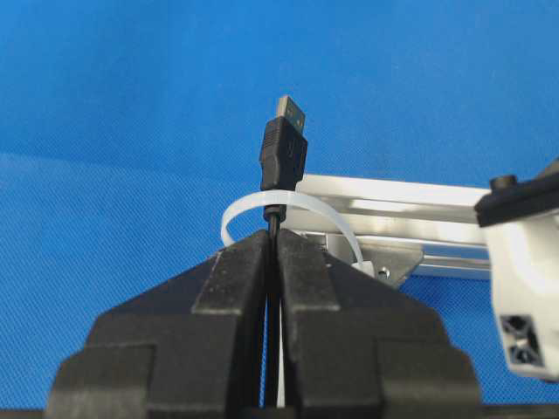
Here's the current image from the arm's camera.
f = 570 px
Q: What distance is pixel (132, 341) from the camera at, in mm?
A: 82
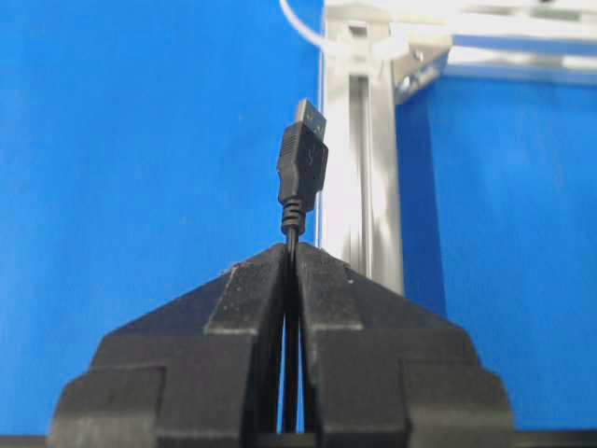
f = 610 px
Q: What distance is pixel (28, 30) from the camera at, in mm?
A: 298
